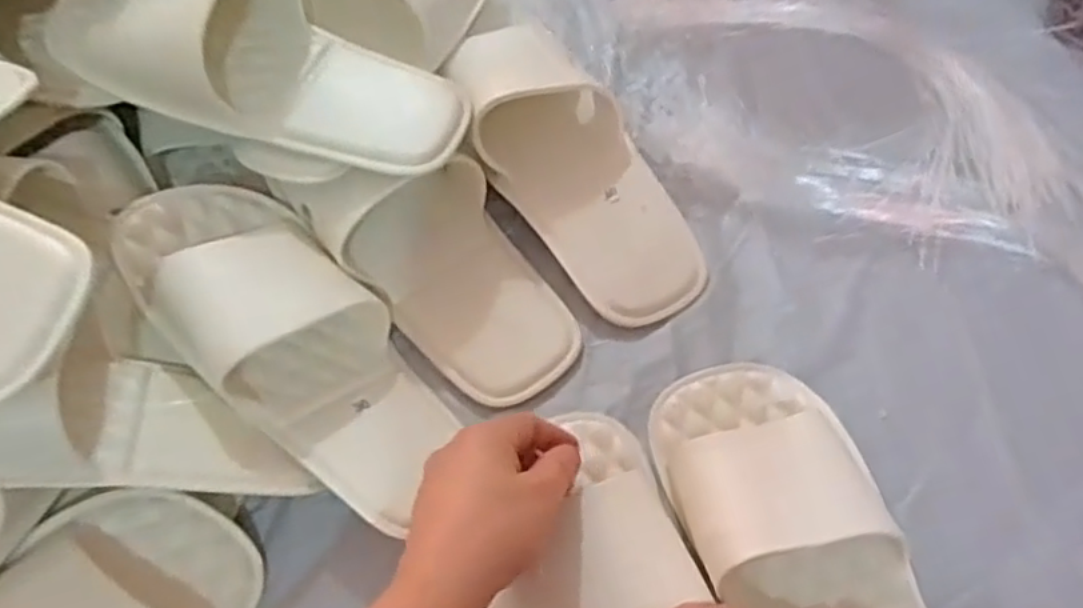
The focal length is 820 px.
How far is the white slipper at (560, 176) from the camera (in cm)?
55.6
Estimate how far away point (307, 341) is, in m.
0.466
